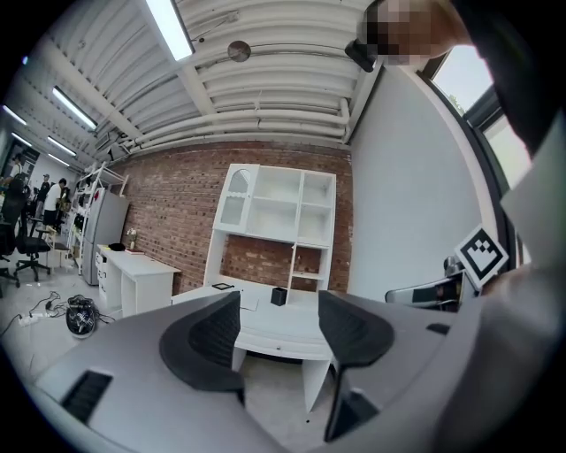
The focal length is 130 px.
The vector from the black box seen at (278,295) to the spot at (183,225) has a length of 4.6 ft.
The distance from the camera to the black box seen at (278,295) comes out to 3.1 ft.
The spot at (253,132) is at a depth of 4.9 ft.
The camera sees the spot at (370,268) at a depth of 3.0 ft.
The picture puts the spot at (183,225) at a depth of 4.8 ft.
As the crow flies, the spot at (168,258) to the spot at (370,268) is 7.2 ft.
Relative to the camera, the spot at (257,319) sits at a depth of 2.3 ft.
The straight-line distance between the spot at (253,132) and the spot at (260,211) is 3.5 ft.
